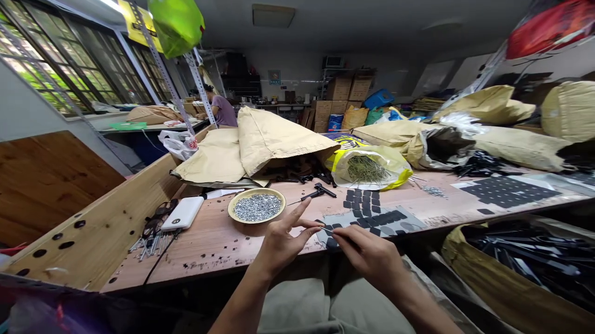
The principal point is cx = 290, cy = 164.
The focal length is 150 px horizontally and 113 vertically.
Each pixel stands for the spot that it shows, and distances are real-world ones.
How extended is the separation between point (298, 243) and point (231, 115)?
84.29 inches

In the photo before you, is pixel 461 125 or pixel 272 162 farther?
pixel 461 125

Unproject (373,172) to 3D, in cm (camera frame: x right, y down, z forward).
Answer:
(40.4, 4.9, 71.1)

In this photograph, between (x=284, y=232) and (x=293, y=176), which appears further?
(x=293, y=176)

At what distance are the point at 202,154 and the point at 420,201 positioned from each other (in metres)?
0.914

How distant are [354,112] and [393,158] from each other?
7.299 ft

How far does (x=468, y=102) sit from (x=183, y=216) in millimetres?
1976

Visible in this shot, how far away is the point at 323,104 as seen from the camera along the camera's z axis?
2487mm

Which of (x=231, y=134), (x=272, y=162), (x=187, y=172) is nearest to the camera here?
(x=187, y=172)

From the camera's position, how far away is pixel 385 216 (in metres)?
0.468

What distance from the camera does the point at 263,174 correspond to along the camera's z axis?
675 mm

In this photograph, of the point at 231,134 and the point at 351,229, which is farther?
the point at 231,134

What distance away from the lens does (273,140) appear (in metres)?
0.824

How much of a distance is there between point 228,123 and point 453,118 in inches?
84.84

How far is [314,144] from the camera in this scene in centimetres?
64.9

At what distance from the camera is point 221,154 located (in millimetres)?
727

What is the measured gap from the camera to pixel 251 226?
0.444 meters

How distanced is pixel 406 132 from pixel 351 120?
1898mm

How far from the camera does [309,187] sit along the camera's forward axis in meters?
0.619

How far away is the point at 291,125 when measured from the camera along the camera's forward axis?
0.870 metres

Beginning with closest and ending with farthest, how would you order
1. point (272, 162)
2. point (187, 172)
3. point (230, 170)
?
point (187, 172), point (230, 170), point (272, 162)

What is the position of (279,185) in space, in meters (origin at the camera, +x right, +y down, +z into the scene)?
(-0.049, 0.117, 0.626)

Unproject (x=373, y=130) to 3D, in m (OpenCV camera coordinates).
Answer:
(0.513, -0.285, 0.907)
